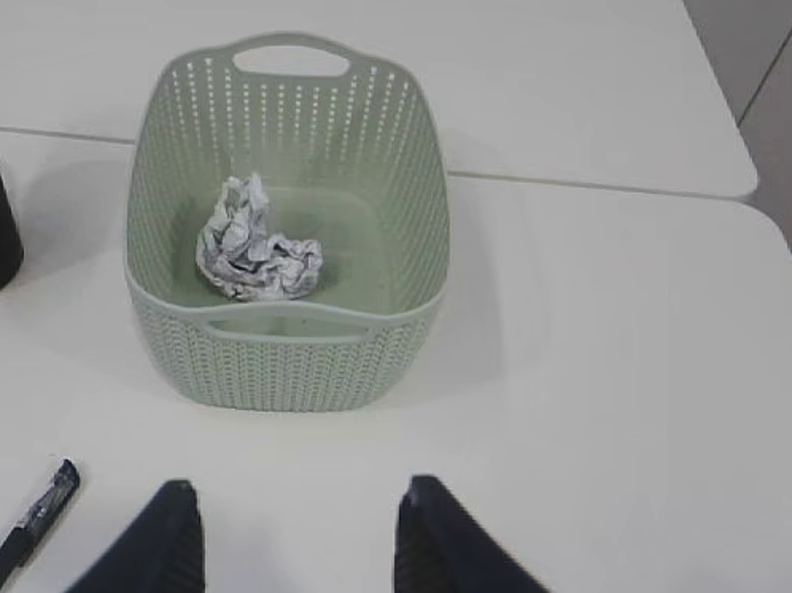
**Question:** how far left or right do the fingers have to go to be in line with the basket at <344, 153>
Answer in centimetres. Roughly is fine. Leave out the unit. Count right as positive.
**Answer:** +4

